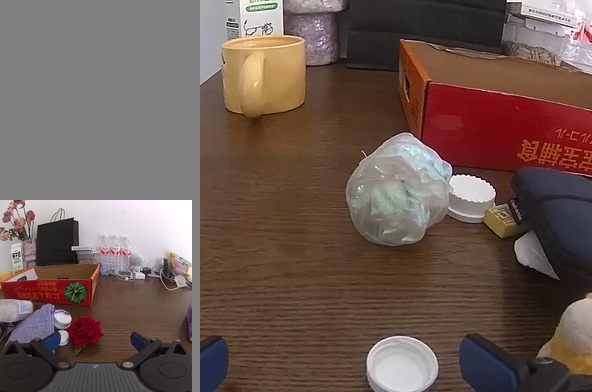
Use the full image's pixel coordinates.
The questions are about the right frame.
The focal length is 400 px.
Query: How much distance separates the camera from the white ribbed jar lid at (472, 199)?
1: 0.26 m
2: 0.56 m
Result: 1
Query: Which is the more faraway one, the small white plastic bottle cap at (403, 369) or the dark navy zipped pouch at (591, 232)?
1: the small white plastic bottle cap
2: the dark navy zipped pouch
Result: 2
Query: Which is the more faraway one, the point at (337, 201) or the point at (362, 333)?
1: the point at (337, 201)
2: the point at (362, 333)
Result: 1
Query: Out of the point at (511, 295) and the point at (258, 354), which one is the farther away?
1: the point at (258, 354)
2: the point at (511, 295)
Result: 2
